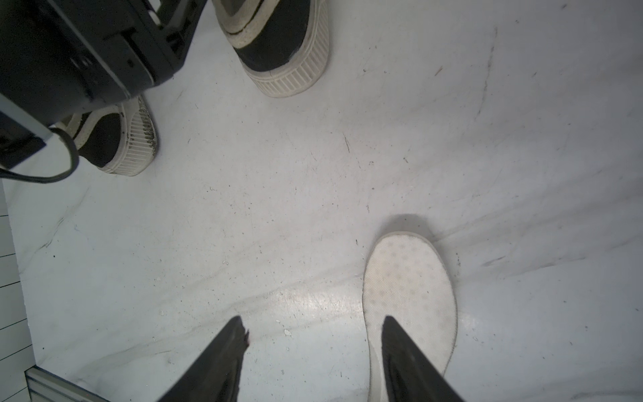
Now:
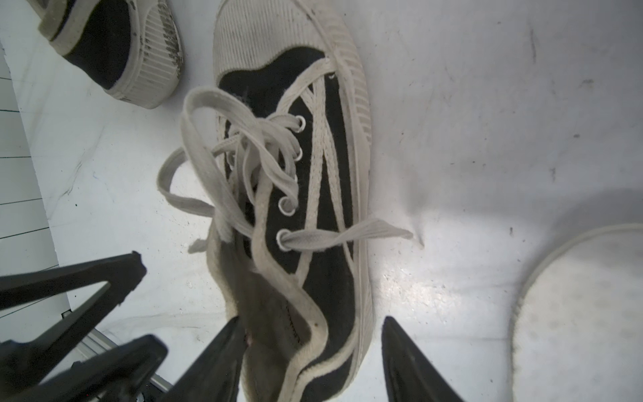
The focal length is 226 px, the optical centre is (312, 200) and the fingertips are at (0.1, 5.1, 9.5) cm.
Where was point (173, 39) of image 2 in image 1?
[150, 130]
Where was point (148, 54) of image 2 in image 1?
[132, 143]
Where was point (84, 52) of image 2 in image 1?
[88, 147]
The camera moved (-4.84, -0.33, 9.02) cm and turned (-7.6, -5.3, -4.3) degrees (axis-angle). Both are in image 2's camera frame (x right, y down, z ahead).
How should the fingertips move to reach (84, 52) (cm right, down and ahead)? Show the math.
Match in image 1: (88, 147)
Lens distortion: small
With the camera's turn undone = (88, 147) rotated by (7.6, 5.3, 4.3) degrees = (123, 104)
Shift in y = 104 - 52 = 52 px
Pixels from centre = 104 - 200 = -96 px
Depth = (focal length * move down - pixels from centre * move ahead) / shift = (226 * (-0.33) - (-96) * 9.02) / 52 = (-74.58 - (-865.92)) / 52 = 791.34 / 52 = 15.2 cm
Right of the camera ≈ -15.4 cm
Down from the camera ≈ -9.4 cm
From the fingertips = (right, down, depth) - fingertips = (-15.4, -9.4, 15.2) - (0.1, 5.1, 9.5) = (-15.5, -14.5, 5.7) cm
If I closed now, would that point be between the fingertips? no
